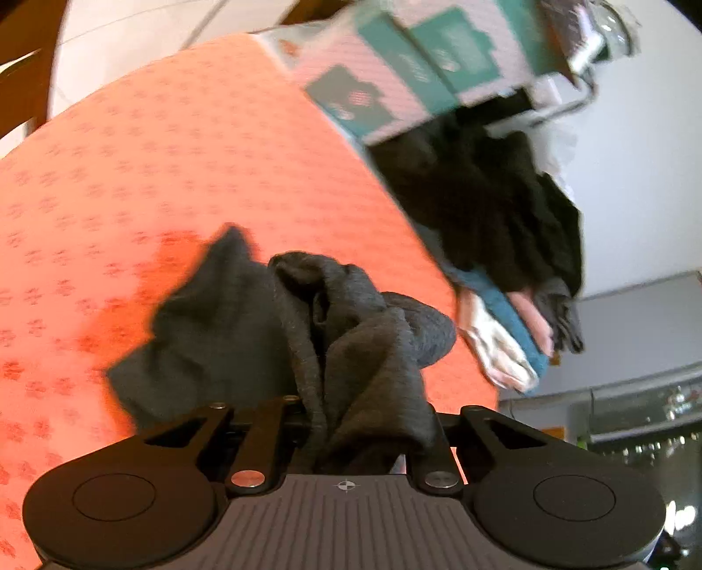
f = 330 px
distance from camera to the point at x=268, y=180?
27.6 cm
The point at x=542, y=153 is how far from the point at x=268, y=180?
79.5 cm
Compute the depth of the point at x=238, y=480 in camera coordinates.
5.7 cm
